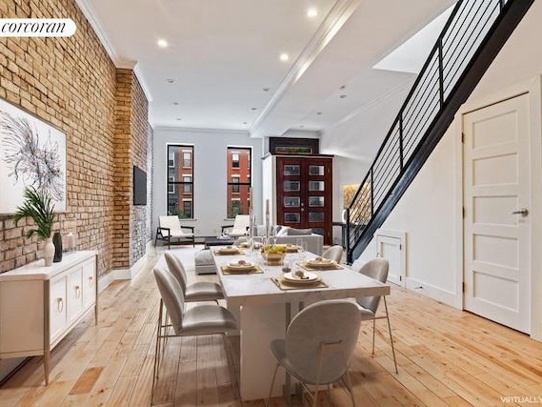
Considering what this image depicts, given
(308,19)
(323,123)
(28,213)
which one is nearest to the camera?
(28,213)

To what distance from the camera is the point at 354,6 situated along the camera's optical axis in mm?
3260

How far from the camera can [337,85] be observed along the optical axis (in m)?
5.42

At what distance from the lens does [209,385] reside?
226cm

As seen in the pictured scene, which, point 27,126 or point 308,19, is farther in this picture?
point 308,19

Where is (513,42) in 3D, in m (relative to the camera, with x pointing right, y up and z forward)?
(2.30, 1.52, 3.04)

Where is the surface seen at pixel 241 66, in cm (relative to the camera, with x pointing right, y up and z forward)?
(-48, 223, 530)

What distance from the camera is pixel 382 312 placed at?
375 cm

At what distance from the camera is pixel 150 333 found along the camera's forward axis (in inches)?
125

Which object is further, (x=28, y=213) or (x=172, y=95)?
(x=172, y=95)

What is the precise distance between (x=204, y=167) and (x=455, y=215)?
760 cm

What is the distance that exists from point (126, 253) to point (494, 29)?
18.4 feet

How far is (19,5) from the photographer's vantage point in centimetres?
257

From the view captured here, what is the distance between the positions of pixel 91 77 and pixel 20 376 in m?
3.37

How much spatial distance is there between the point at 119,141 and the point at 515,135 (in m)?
5.22

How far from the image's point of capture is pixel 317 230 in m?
9.28

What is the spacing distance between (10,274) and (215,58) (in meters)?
4.00

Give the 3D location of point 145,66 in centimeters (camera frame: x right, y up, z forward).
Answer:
(-205, 224, 535)

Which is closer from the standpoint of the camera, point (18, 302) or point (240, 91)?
point (18, 302)

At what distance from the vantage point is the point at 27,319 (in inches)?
88.4

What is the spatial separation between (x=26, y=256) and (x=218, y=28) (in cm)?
332

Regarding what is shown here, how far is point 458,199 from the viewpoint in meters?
3.74

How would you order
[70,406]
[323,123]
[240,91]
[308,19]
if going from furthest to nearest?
[323,123] → [240,91] → [308,19] → [70,406]
